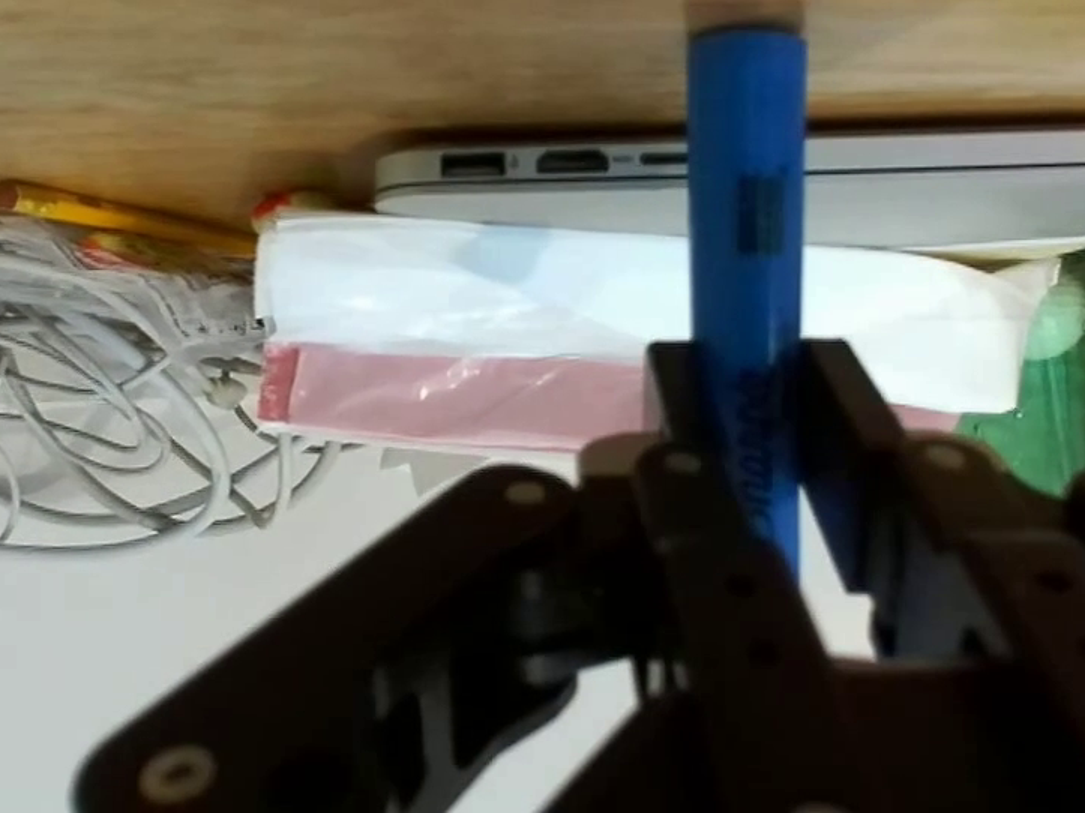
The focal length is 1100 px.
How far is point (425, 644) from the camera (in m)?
0.097
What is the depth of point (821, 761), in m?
0.074
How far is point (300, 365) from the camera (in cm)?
33.0
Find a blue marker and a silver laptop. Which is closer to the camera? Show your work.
Blue marker: at (742, 60), depth ≈ 15.8 cm
Silver laptop: at (974, 188), depth ≈ 23.7 cm
Compare the depths: 15.8 < 23.7
Closer to the camera: blue marker
